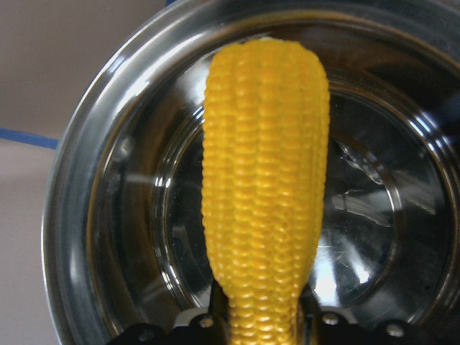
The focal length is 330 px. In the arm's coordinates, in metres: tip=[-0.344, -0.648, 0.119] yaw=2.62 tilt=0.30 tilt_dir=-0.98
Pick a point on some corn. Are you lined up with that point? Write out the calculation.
Corn: pixel (265, 180)
Going straight down, the gripper lands at: (257, 293)
Offset right in the picture ≈ 0.010 m
Offset up in the picture ≈ 0.054 m
Picture right, in the arm's axes = (cos(yaw), sin(yaw)) = (cos(2.62), sin(2.62)) = (-0.867, 0.498)
Picture up, in the arm's axes = (-sin(yaw), cos(yaw)) = (-0.498, -0.867)
Move = offset right · picture right + offset up · picture up = 0.010 · (-0.867, 0.498) + 0.054 · (-0.498, -0.867) = (-0.036, -0.042) m
Goal = tip + move = (-0.344, -0.648) + (-0.036, -0.042) = (-0.380, -0.690) m
Length of the move = √((-0.036)² + (-0.042)²) = 0.055 m
Lined up (within 0.02 m)? 0.055 ≥ 0.02, so no
